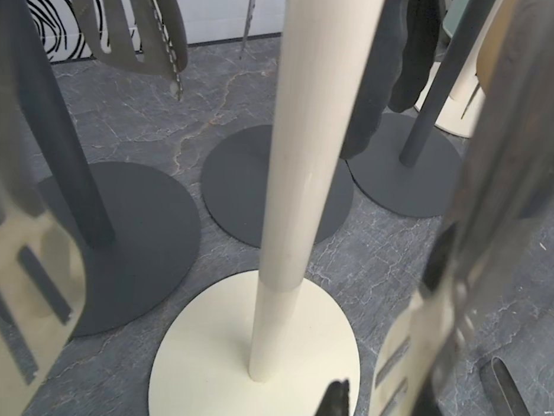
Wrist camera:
Query: Estimate the distance from the camera to the point at (x=134, y=149). Round it. Use a full sentence.
Result: The point at (x=134, y=149) lies at roughly 0.40 m from the camera.
Query: Looking at this photo, what's the depth of the point at (x=201, y=322)? Round it. Use a full sentence.
Result: The picture puts the point at (x=201, y=322) at a depth of 0.31 m.
Query: Depth estimate for the point at (x=210, y=396), please. Round it. Use a full sentence.
Result: The distance from the camera to the point at (x=210, y=396) comes out to 0.29 m.
Query: Less than 0.23 m from the camera: is that where the point at (x=412, y=390) is?
Result: Yes
Query: How far from the camera would you say the point at (x=185, y=221) is? Round it. Use a full sentence.
Result: From the viewpoint of this photo, the point at (x=185, y=221) is 0.36 m away.
Query: In this image, which is closer: the point at (x=327, y=67) or the point at (x=42, y=125)? Use a full sentence.
Result: Checking the point at (x=327, y=67) against the point at (x=42, y=125), the one with less depth is the point at (x=327, y=67).
